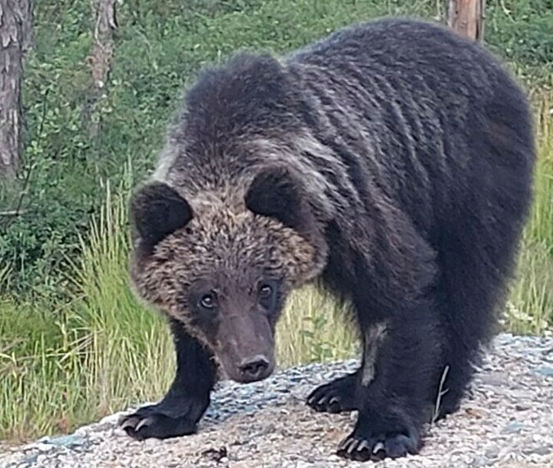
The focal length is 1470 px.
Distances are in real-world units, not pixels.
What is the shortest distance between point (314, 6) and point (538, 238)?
38.0ft

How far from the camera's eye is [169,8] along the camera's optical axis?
71.7ft

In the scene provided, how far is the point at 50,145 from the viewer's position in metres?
13.9

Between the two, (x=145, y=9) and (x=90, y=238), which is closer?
(x=90, y=238)

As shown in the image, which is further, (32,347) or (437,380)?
(32,347)

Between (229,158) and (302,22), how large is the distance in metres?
14.4

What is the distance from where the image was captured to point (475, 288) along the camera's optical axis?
18.7 ft

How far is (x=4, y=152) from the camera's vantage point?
44.0ft

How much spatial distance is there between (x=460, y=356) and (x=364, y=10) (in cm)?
1412

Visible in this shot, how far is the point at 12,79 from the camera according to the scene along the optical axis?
539 inches

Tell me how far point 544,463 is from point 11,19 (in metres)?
9.65

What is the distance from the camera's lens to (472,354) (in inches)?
226

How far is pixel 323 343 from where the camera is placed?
25.7 feet

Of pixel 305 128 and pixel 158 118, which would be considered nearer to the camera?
pixel 305 128

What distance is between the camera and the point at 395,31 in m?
5.90

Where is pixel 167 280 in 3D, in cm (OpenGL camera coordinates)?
(-37, -16, -505)

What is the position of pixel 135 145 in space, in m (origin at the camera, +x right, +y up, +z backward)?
(-1.35, 0.85, -14.13)

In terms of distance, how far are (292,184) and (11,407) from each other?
10.6 ft

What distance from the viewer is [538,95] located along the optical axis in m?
11.8

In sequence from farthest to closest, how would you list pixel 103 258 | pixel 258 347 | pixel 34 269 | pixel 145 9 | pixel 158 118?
pixel 145 9, pixel 158 118, pixel 34 269, pixel 103 258, pixel 258 347

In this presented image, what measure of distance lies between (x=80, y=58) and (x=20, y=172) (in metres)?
5.68

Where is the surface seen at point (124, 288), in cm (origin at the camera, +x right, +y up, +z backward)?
(-87, -32, -846)

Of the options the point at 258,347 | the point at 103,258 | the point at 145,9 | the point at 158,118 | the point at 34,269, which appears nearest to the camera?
the point at 258,347
